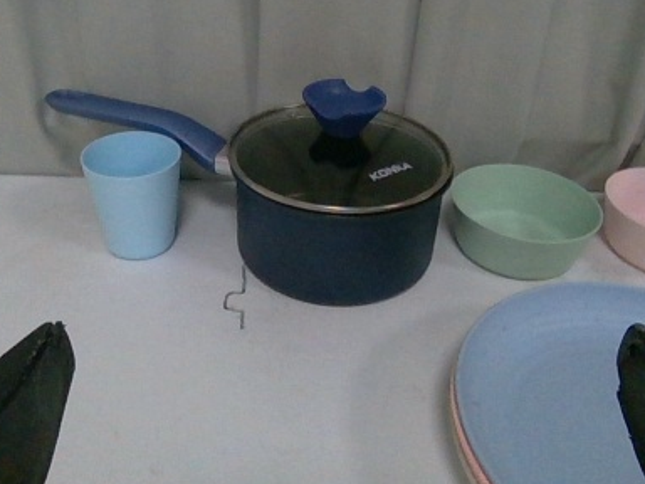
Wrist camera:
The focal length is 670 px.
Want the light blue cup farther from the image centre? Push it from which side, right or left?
right
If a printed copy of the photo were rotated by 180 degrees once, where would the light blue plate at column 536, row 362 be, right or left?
left
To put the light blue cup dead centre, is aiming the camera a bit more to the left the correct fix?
yes
